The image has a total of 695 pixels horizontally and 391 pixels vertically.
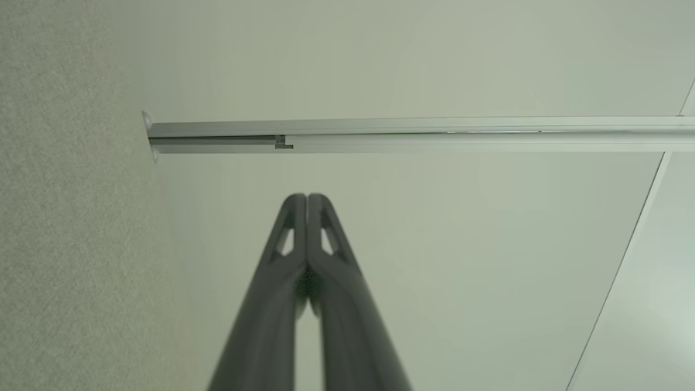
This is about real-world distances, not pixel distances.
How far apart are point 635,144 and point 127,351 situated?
849mm

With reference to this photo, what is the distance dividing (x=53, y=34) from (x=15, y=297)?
0.509 feet

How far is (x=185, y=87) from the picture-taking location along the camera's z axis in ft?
2.090

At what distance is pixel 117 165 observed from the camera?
0.942ft

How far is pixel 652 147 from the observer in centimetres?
72.5

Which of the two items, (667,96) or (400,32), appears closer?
(400,32)

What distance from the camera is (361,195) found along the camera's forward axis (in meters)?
0.757

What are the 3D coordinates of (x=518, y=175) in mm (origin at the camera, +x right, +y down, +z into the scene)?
(326, -38, 760)

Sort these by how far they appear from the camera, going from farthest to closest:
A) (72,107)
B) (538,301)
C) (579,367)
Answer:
(579,367) > (538,301) > (72,107)

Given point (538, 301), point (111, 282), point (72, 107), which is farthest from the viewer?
point (538, 301)

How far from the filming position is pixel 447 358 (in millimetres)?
965

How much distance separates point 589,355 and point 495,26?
2.763 ft

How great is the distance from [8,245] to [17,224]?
0.012 meters

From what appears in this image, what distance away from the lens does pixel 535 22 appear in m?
0.633

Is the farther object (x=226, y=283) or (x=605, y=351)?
(x=605, y=351)

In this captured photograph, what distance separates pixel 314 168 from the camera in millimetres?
726

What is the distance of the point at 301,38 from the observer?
0.616m

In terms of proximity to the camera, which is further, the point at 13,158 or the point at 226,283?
the point at 226,283

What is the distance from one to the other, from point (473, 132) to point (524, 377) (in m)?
0.687

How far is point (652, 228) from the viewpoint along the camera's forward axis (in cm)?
84.1

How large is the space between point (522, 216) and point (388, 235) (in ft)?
0.889

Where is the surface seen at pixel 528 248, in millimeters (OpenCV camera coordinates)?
(377, 111, 835)

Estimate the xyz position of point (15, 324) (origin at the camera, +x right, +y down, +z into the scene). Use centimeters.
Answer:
(-17.0, 6.7, 17.8)
